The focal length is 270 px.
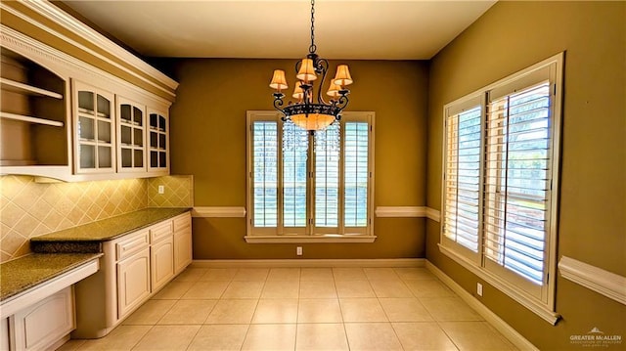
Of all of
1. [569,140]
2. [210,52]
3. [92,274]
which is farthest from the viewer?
[210,52]

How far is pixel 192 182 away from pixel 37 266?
80.5 inches

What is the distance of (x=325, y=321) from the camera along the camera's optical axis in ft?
8.78

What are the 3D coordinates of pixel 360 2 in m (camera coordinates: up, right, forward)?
(1.64, 0.45, 2.60)

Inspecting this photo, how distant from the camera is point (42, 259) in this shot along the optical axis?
2180 mm

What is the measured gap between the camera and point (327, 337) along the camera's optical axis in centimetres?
242

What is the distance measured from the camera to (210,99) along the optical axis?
3.94 m

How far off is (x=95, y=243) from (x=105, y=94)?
4.70 ft

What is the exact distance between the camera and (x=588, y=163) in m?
1.70

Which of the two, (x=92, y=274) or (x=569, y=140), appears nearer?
(x=569, y=140)

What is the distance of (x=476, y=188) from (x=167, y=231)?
3516mm

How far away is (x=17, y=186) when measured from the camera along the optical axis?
217cm

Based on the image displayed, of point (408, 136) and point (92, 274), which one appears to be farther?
point (408, 136)

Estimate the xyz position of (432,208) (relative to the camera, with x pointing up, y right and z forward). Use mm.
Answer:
(-467, 1683, 3848)

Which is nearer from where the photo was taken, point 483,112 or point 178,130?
point 483,112

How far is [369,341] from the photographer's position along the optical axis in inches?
93.2

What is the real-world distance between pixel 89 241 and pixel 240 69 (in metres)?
2.76

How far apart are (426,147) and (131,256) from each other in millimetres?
3886

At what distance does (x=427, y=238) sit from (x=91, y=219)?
4215 millimetres

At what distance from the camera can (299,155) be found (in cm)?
393

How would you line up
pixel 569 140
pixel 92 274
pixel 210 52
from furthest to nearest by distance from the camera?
pixel 210 52 → pixel 92 274 → pixel 569 140

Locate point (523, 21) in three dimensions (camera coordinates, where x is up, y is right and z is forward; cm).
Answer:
(127, 173, 225)

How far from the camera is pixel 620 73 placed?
60.3 inches
